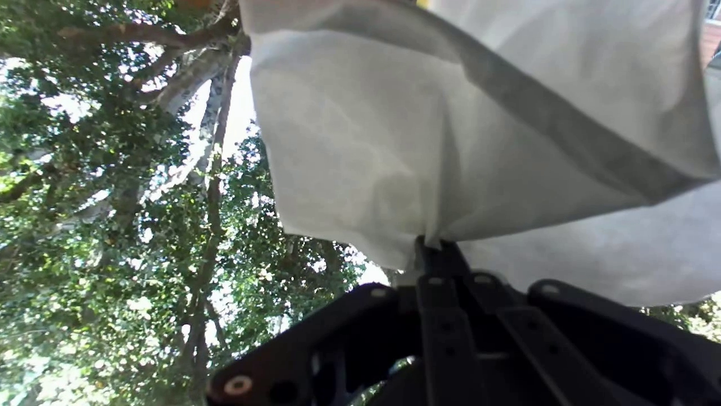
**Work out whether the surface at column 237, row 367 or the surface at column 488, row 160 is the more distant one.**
surface at column 488, row 160

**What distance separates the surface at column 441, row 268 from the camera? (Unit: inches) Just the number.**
5.4

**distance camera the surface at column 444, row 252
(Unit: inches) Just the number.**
5.9

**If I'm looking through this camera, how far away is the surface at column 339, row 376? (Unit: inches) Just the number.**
4.2

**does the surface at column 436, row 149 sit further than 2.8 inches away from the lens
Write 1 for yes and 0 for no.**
1

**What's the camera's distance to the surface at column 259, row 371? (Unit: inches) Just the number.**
3.5

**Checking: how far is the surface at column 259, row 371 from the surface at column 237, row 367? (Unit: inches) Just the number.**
0.2

